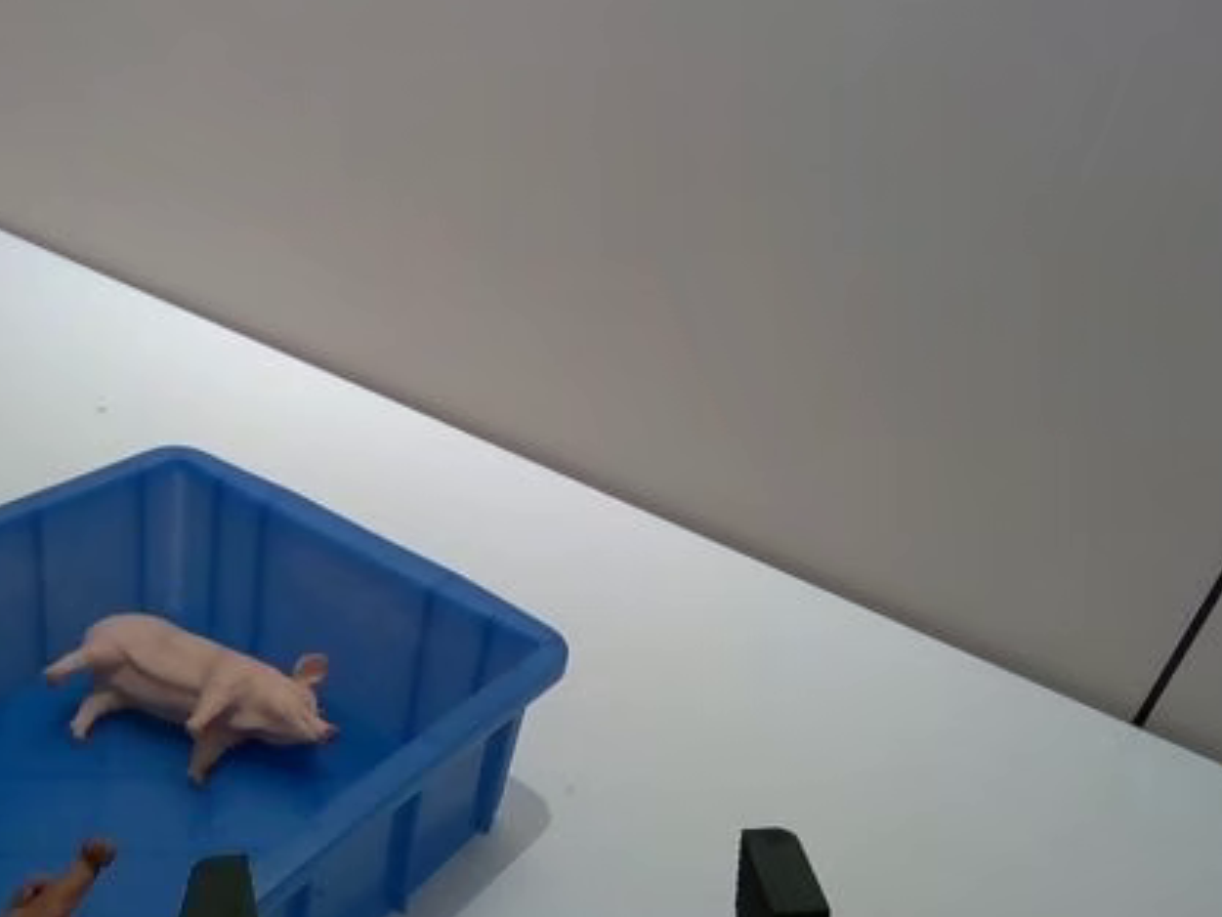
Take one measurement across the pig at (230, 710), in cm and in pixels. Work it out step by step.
Actual size ~ 9.7 cm
Opposite edges: (47, 668), (333, 735)
Size in pixels = sqrt((333 - 47)**2 + (735 - 668)**2) = 294 px
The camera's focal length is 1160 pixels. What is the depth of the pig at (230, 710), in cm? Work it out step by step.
Distance = focal length * actual size / size in pixels = 1160 * 9.7 / 294 = 38.3 cm
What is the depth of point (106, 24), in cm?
69.8
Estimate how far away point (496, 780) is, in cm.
36.9
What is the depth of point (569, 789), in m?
0.411
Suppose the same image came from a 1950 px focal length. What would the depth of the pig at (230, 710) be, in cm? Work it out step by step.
Distance = focal length * actual size / size in pixels = 1950 * 9.7 / 294 = 64.3 cm
